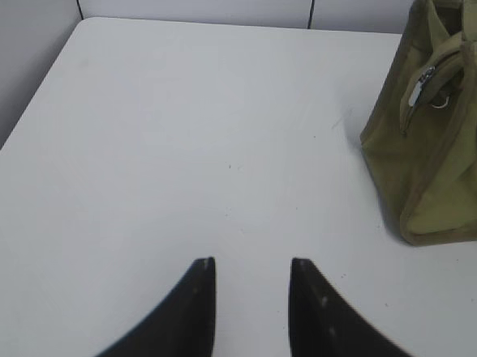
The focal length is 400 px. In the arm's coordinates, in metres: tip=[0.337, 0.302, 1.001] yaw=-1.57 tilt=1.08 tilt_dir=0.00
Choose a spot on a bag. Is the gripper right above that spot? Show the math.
Bag: at (447, 155)
Going straight down, the gripper lands: below the image
Gap right in the image ≈ 0.172 m
Gap up in the image ≈ 0.189 m
Image right, in the arm's axes = (cos(yaw), sin(yaw)) = (cos(-1.57), sin(-1.57)) = (0.001, -1.000)
Image up, in the arm's axes = (-sin(yaw), cos(yaw)) = (1.000, 0.001)
Move = gap right × image right + gap up × image up = 0.172 × (0.001, -1.000) + 0.189 × (1.000, 0.001) = (0.189, -0.172) m
New position = tip + move = (0.337, 0.302) + (0.189, -0.172) = (0.526, 0.130) m
Distance to move = √(0.189² + (-0.172)²) = 0.256 m
Lined up (within 0.02 m)? 0.256 ≥ 0.02, so no
